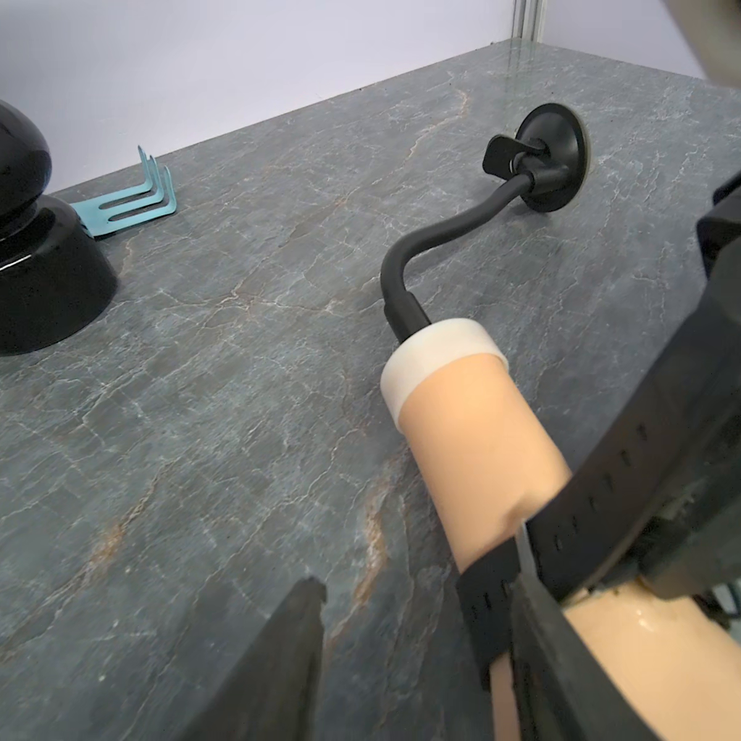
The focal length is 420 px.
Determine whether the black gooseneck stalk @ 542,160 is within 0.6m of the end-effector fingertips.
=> Yes
